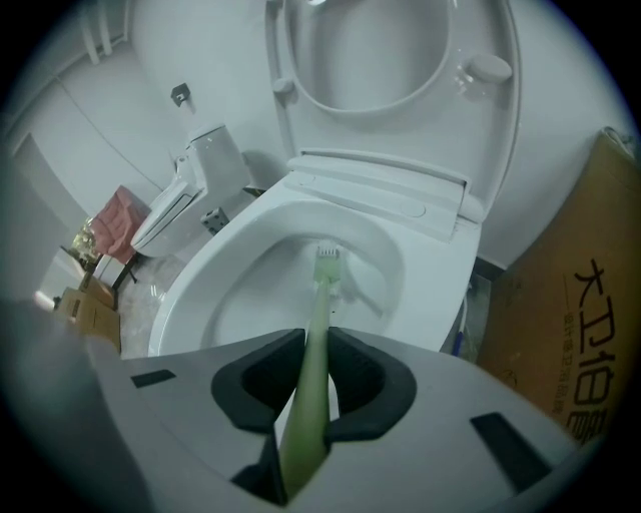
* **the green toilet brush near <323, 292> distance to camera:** 15 centimeters.
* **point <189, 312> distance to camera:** 20 centimeters.
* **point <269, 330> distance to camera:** 33 centimeters.
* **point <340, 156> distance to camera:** 25 centimeters.
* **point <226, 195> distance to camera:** 64 centimeters.
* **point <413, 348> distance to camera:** 7 centimeters.
